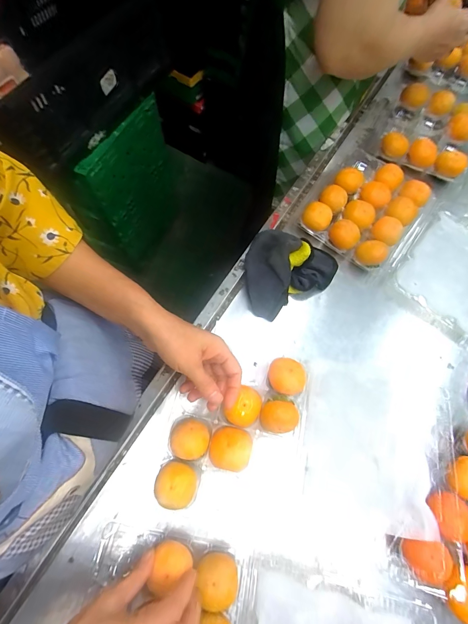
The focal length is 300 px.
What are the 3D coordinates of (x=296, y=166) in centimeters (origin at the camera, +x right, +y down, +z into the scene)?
(13.3, -31.0, 64.1)

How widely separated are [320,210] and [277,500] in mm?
433

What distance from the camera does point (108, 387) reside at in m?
0.331

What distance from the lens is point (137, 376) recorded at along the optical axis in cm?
39.7

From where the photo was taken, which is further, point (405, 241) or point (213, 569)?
point (405, 241)

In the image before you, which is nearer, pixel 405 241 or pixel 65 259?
pixel 65 259

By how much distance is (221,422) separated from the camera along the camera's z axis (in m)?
0.386

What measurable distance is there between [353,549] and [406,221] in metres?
0.484

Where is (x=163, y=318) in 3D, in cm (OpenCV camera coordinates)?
(-7.3, 0.7, 30.8)

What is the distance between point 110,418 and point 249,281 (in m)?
0.263

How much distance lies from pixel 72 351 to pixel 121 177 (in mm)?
878

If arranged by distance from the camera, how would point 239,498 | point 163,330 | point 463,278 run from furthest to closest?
point 463,278 → point 239,498 → point 163,330

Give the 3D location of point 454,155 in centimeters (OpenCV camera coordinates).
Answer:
(38.5, -27.4, 52.7)

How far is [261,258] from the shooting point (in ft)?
1.500

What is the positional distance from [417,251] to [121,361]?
48.4 centimetres

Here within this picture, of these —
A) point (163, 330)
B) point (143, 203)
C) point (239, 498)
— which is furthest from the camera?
point (143, 203)

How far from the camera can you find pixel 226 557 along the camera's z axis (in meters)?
0.334

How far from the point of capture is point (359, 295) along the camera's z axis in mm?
496

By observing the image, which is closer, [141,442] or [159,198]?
[141,442]

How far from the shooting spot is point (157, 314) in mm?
309

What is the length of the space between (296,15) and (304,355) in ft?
1.628

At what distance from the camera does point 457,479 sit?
14.30 inches

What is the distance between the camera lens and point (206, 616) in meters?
0.313
